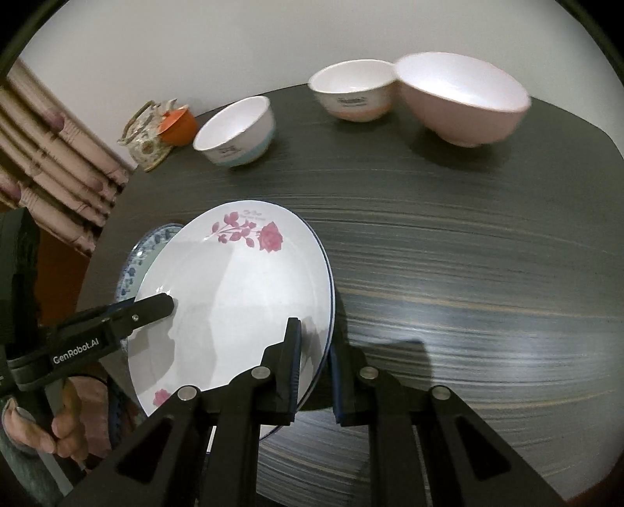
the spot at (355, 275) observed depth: 19.4 cm.
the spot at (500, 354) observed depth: 13.2 cm.
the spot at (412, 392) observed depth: 6.9 cm.
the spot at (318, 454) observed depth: 14.7 cm.
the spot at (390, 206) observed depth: 20.7 cm.
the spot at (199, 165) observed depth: 34.9 cm.
